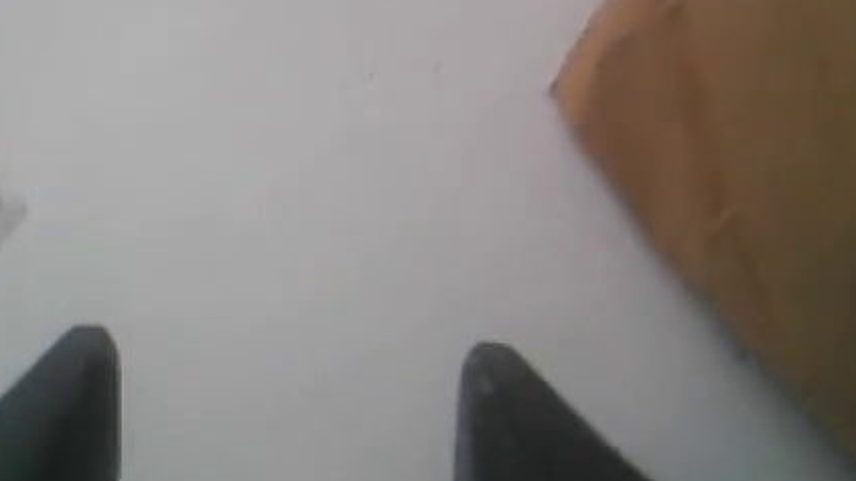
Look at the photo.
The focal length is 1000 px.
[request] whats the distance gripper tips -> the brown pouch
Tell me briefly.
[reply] The separation between the fingertips and the brown pouch measures 13.4 cm.
